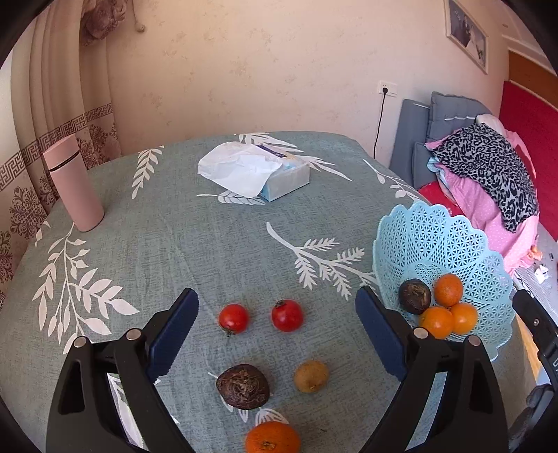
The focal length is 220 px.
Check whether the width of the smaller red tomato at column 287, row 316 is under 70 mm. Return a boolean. True
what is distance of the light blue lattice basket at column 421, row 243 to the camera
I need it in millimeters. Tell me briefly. The depth is 243 mm.
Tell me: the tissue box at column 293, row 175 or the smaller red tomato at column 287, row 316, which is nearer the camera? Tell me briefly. the smaller red tomato
